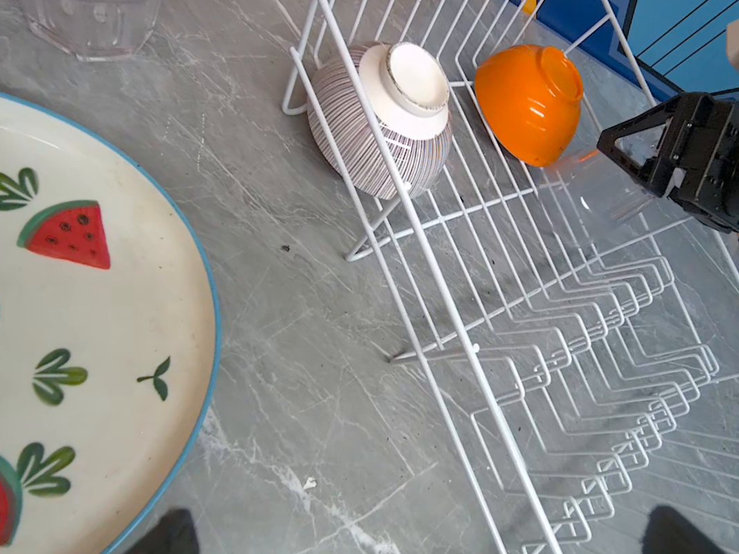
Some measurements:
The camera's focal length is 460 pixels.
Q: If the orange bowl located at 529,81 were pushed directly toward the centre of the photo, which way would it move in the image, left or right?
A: left
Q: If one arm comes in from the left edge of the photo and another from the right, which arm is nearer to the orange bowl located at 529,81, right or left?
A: right
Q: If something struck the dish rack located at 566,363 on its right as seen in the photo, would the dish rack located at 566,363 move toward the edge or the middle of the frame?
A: the middle
